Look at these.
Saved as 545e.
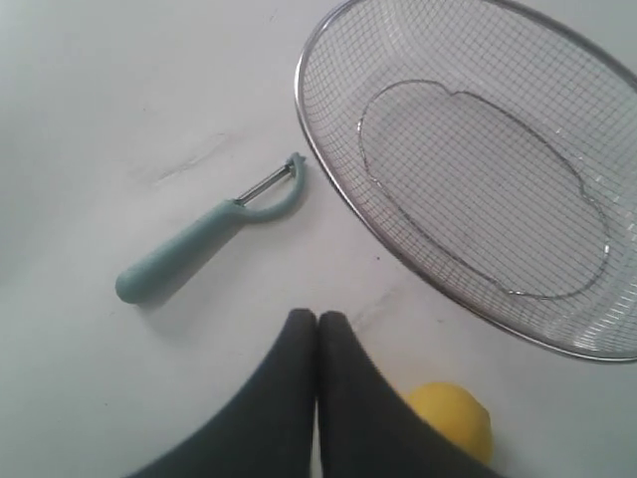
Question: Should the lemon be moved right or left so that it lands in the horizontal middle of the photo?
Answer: left

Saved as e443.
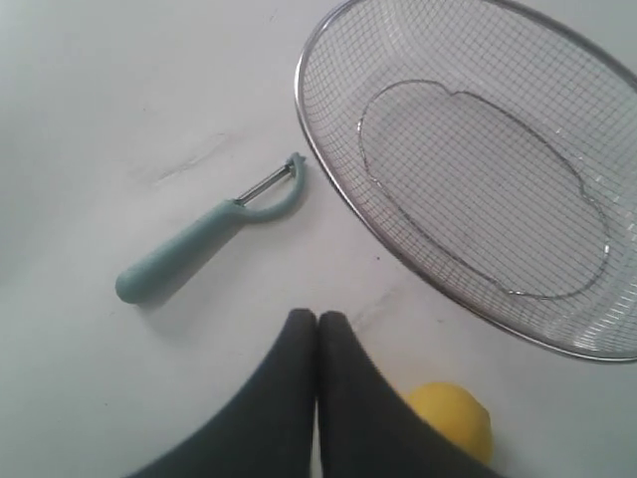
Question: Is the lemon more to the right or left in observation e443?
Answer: right

